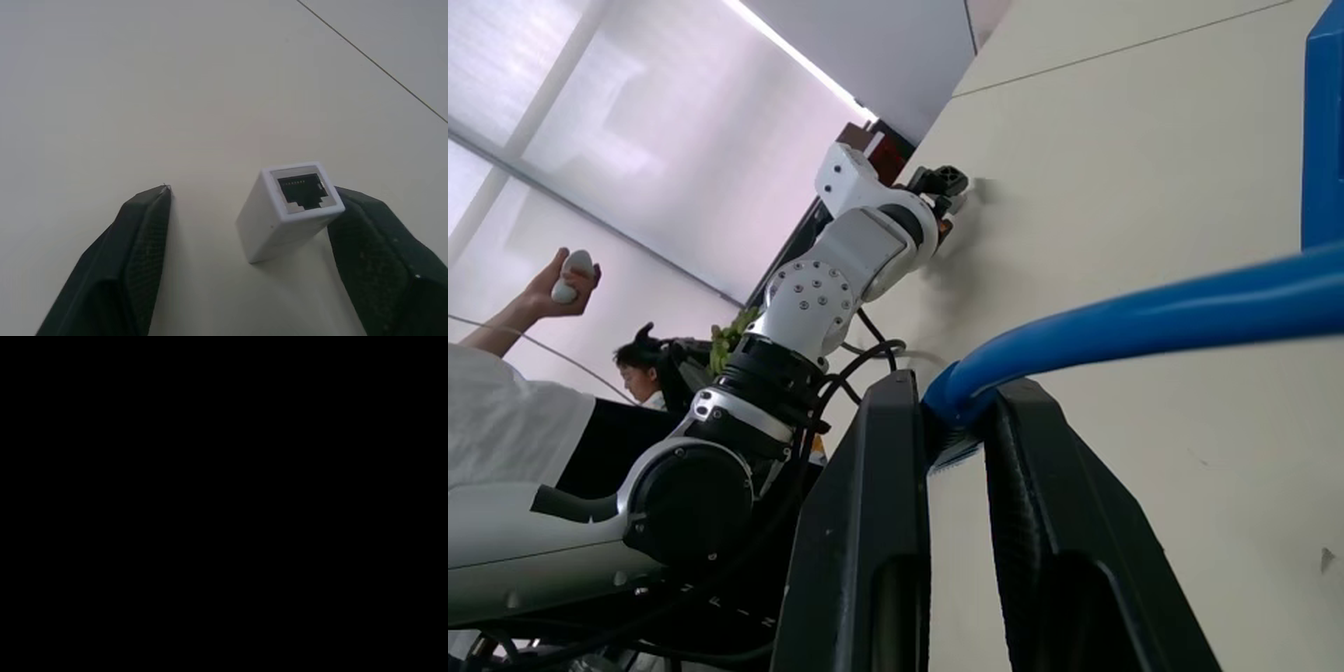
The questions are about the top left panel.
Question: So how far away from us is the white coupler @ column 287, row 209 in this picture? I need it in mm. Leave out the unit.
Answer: 73

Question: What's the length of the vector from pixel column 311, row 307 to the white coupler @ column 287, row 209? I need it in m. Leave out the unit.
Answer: 0.041

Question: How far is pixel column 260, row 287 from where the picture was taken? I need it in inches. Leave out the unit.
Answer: 3.6

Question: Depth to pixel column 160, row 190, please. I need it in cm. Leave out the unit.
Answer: 9.1

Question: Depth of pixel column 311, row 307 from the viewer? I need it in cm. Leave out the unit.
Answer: 9.0

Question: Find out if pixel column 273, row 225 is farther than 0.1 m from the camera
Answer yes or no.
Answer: No.

